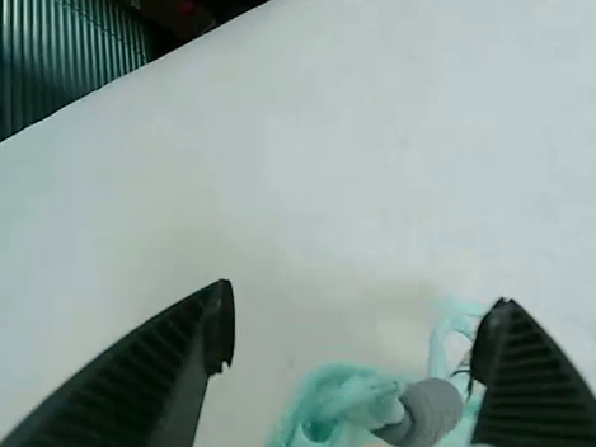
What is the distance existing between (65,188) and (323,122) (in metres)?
0.24

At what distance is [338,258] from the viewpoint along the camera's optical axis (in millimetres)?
354

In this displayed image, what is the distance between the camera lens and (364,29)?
373mm

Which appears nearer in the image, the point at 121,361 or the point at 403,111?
the point at 121,361

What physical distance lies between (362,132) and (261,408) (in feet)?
0.60

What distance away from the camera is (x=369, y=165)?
1.165 feet

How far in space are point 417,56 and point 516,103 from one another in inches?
2.63

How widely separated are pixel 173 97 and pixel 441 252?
0.779 ft

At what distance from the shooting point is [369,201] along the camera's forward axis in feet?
1.15

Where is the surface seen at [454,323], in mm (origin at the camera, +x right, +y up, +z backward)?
(84, -54, -316)

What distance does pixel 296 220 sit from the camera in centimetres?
37.2

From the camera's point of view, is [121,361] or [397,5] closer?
[121,361]

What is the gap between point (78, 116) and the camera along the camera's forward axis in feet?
1.58

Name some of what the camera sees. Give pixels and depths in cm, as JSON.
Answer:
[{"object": "white worktop", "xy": [357, 94], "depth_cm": 36.7}]

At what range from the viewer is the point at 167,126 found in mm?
435

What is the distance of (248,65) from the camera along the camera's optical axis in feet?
1.35

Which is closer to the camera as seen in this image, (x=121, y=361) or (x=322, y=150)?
(x=121, y=361)

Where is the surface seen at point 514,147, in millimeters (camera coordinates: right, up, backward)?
(117, 41, -318)
